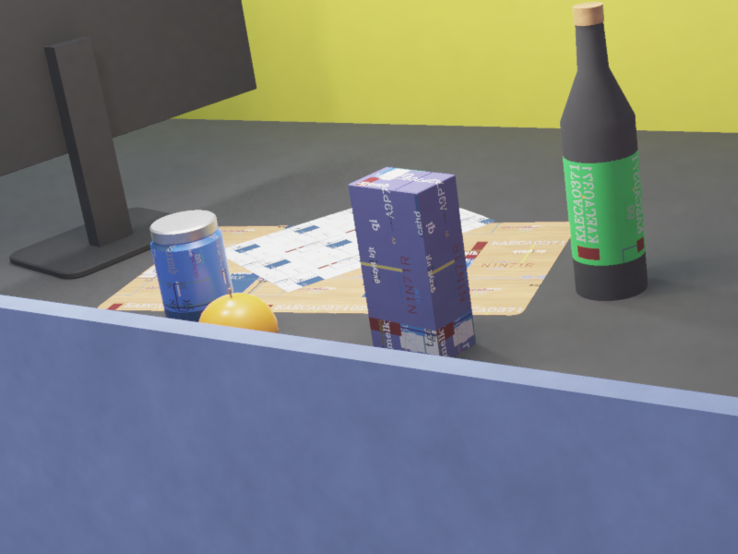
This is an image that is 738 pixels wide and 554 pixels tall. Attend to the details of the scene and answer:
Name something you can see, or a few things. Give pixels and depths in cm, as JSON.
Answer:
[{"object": "box", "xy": [413, 261], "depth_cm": 126.5}, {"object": "jar", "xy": [189, 263], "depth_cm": 136.7}]

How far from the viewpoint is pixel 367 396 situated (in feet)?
2.758

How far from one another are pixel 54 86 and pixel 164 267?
1.469ft

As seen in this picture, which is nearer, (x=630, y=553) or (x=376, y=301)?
(x=630, y=553)

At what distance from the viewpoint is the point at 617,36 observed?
191.9 cm

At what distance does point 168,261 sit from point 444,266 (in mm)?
295

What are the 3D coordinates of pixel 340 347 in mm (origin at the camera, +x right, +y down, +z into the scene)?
(-18, 45, 856)

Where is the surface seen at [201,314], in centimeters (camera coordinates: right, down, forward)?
(-16.9, 3.8, 134.3)

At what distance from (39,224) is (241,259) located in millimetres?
430

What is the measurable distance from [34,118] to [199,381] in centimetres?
87.9

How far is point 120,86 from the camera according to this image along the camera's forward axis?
178.3 centimetres

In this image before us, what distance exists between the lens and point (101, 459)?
102.3 centimetres

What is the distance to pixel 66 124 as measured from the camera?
1717 millimetres

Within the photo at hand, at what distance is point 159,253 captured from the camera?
1.373 metres

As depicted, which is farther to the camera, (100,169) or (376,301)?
(100,169)

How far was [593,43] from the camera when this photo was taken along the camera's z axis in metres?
1.307

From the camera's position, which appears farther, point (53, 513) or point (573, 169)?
point (573, 169)

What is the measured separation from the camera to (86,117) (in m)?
1.722
